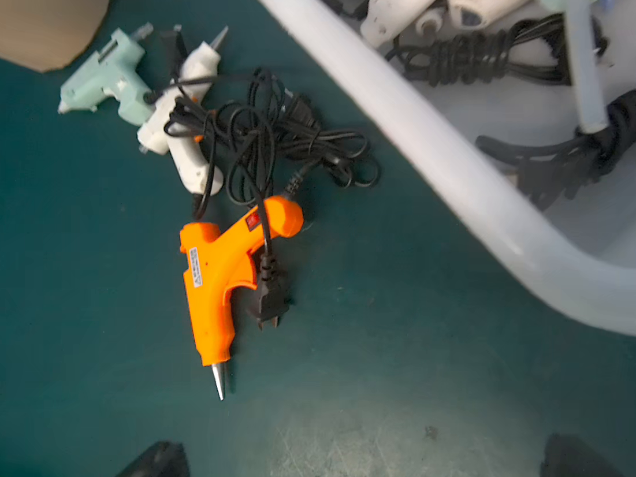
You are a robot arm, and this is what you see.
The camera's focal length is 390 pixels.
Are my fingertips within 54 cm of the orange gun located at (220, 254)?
yes
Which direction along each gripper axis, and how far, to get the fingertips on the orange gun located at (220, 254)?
left: 10.6 cm, down: 4.8 cm and forward: 19.8 cm
